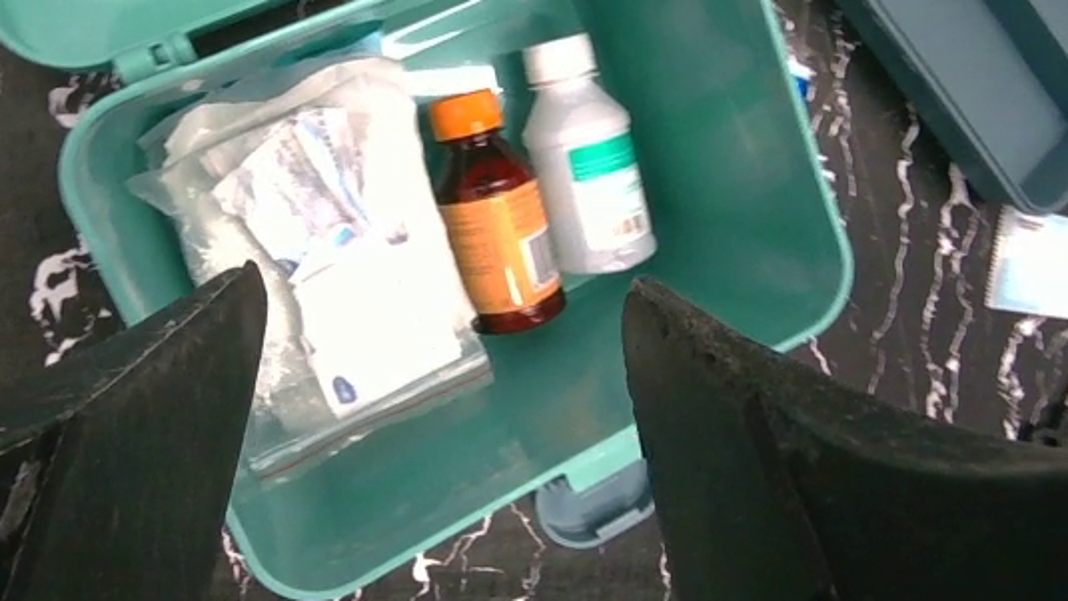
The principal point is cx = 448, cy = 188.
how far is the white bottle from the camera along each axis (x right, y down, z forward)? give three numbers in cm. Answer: (5.2, -2.2, 32.3)
